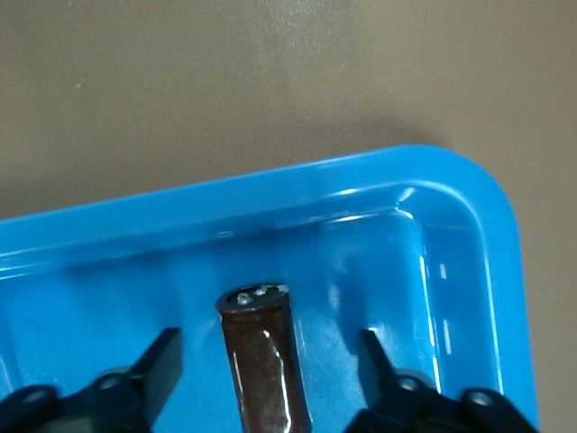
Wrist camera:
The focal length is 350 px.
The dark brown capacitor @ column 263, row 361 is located 3.6 cm from the end effector's fingertips.
